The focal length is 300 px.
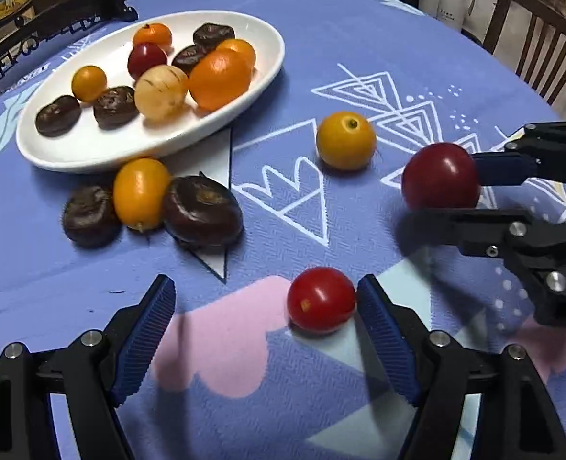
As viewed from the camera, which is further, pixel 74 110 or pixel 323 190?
pixel 74 110

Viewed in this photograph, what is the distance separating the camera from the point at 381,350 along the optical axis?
9.2 centimetres

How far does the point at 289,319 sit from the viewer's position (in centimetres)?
13.2

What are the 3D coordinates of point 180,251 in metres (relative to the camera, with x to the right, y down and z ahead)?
(-0.054, 0.012, 0.150)

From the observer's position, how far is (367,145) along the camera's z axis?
15.5 cm

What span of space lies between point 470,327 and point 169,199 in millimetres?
160

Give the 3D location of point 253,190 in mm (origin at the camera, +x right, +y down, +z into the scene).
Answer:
(-17, -23, 171)

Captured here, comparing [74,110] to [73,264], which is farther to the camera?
[74,110]

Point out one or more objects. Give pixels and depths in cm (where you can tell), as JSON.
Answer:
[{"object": "small red tomato", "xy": [321, 305], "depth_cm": 10.9}, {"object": "white oval plate", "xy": [116, 148]}]

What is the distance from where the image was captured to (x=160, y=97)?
6.59 inches

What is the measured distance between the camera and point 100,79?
0.665ft

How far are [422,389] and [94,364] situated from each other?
8.7cm

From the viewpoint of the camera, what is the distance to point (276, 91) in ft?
0.724

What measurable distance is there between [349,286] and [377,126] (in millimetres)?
135

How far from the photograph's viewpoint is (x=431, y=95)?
220mm

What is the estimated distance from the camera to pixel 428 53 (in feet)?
0.855

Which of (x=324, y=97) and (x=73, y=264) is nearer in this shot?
(x=73, y=264)

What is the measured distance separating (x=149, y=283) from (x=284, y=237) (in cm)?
7.6
